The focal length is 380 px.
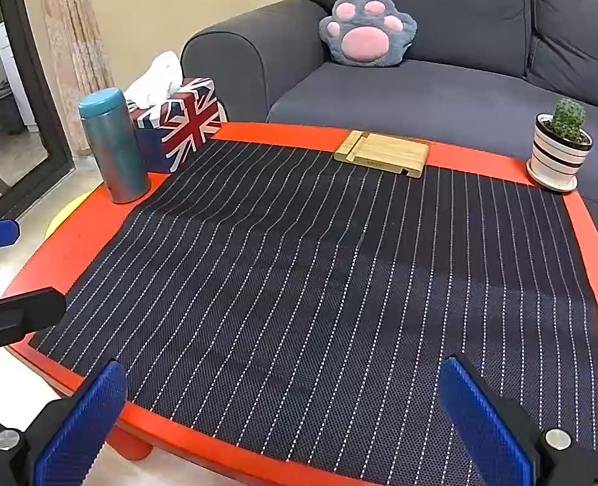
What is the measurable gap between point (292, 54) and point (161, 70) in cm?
44.3

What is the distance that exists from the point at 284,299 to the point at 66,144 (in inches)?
62.72

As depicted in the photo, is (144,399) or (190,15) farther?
(190,15)

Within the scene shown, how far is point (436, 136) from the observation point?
2.346 feet

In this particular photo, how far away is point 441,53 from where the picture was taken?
1.02 meters

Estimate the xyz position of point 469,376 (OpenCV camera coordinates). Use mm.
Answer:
(45, 34, 88)

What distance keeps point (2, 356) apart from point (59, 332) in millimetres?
855

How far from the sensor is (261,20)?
0.83 meters

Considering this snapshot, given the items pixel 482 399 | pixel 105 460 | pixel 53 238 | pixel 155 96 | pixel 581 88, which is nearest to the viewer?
pixel 482 399

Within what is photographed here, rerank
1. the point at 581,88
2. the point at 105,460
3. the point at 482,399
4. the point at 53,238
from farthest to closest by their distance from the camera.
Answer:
the point at 581,88, the point at 105,460, the point at 53,238, the point at 482,399

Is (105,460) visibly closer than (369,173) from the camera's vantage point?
No

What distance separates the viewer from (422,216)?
1.456 feet

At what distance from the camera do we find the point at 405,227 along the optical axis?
429 mm

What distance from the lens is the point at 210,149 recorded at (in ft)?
1.96

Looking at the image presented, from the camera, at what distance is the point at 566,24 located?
0.79 m

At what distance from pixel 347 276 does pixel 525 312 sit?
18.8 cm

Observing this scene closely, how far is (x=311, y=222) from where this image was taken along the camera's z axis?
0.45 m

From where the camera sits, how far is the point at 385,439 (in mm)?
254

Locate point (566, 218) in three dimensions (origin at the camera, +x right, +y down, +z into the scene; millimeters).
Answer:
(369, -36, 428)

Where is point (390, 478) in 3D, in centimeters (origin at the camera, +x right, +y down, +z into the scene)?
(6.8, 16.8, 23.1)

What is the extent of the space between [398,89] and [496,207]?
52.0cm

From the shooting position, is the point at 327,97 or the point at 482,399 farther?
the point at 327,97

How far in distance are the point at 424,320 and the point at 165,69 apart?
537mm
